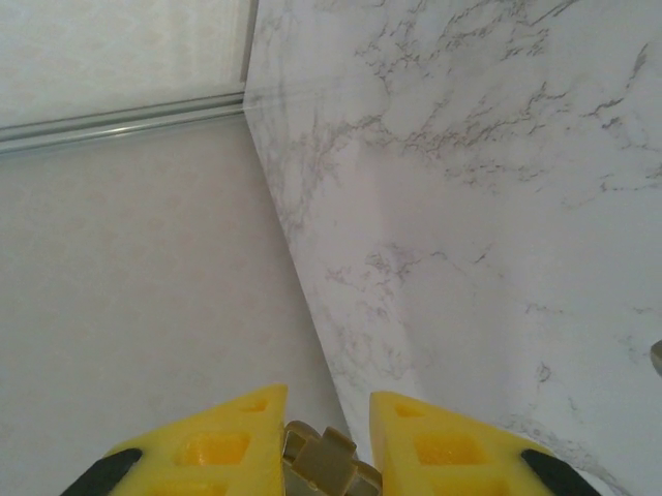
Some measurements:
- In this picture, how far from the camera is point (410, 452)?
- Point (410, 452) sits about 63 millimeters away.
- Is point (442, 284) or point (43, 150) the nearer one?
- Point (442, 284) is closer.
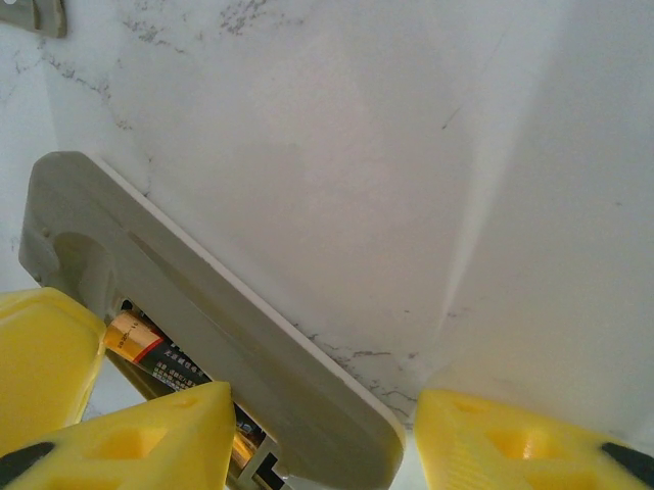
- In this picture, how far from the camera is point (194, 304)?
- Point (194, 304) sits about 98 millimeters away.
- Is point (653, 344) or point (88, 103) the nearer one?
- Point (653, 344) is closer.
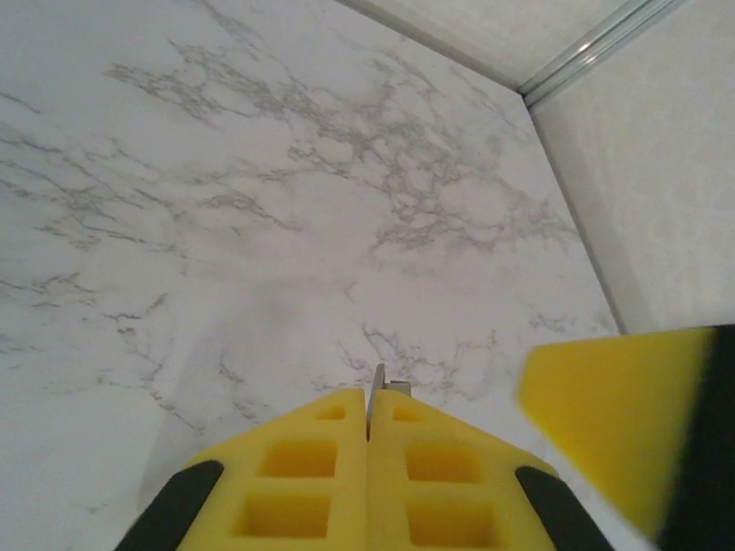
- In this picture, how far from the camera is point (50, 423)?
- Point (50, 423) sits about 181 millimeters away.
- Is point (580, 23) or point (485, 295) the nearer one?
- Point (485, 295) is closer.
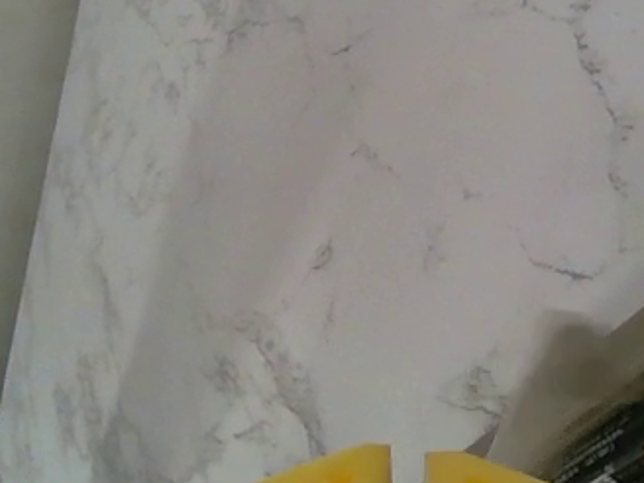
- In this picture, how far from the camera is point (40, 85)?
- Point (40, 85) sits about 685 millimeters away.
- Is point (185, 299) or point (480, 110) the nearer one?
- Point (480, 110) is closer.
